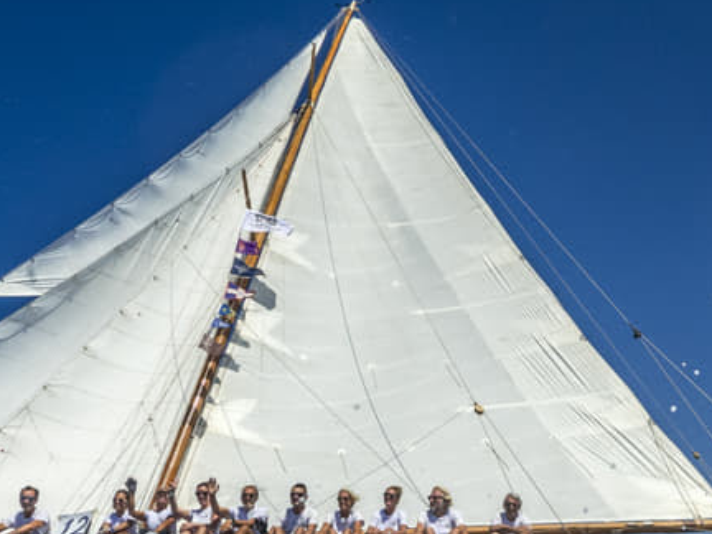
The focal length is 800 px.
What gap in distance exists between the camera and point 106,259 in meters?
13.5

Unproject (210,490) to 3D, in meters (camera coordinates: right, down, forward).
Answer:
(-1.99, 3.08, 10.61)

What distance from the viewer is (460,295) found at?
46.6ft

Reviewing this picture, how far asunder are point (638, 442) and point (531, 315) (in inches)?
108

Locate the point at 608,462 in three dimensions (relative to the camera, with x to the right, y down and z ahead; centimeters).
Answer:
(410, 323, 1278)

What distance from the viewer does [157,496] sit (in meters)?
10.4

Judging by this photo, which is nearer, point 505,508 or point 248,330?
point 505,508

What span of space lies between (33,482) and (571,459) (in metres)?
8.29

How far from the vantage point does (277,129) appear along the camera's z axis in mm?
17289

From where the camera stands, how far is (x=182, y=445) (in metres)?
12.2

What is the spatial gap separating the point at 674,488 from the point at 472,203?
19.8 ft

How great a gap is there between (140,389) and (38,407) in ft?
5.40

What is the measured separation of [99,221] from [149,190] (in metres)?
1.24

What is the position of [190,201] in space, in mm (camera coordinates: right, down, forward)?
(-2975, -1060, 14644)

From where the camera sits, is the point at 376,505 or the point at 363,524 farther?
the point at 376,505

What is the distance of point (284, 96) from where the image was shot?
17951 mm

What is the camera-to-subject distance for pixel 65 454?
38.7 ft

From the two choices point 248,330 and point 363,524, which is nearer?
point 363,524

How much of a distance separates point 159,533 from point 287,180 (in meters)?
7.77

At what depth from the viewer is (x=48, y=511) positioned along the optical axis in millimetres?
11316

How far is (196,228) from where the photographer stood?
14.4m
